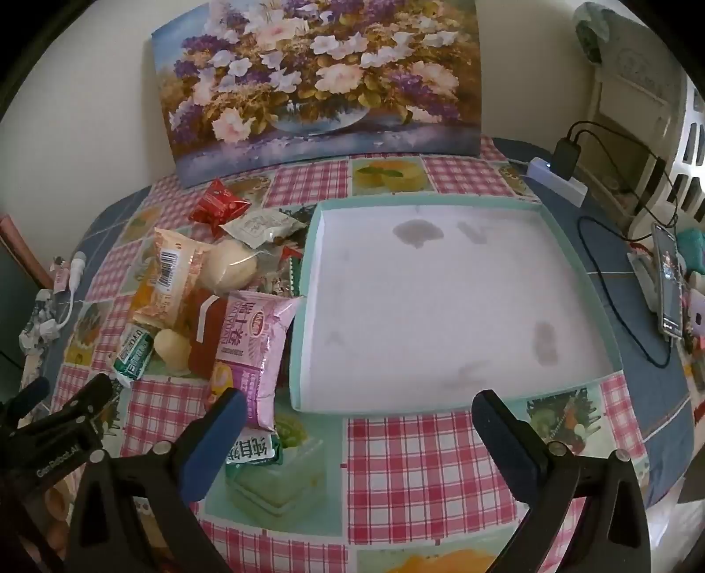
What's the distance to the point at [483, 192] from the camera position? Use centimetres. 33.4 centimetres.
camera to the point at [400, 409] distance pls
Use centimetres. 19.4 centimetres.
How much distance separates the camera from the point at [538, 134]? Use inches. 16.6 inches.
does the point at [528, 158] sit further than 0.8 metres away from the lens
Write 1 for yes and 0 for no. 0
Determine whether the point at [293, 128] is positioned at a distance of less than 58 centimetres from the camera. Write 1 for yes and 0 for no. 1
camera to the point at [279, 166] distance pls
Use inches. 16.6 inches.
